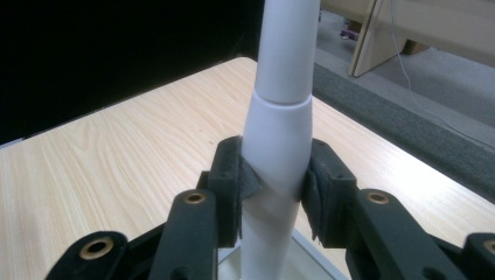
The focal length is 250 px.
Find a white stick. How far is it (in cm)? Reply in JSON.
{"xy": [277, 130], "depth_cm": 7.9}
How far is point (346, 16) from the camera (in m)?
1.578
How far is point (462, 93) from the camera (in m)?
1.596
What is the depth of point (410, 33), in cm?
137.1
